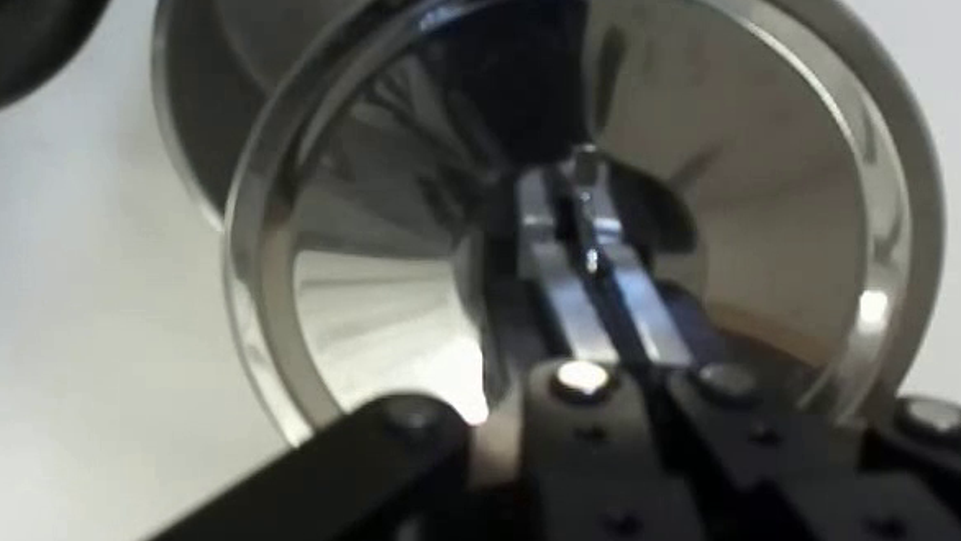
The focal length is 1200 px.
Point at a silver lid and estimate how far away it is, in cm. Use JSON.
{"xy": [607, 33], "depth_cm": 16.9}
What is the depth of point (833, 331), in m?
0.18
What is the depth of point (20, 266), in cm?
29.2
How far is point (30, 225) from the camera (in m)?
0.29
